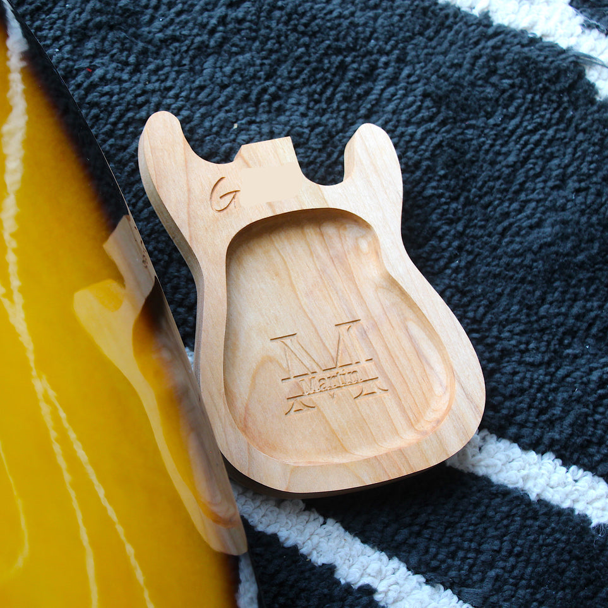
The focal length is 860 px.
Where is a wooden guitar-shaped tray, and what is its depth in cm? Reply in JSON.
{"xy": [312, 315], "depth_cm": 37.5}
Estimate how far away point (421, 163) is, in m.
0.424
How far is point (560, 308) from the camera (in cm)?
41.5
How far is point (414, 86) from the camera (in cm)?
43.1
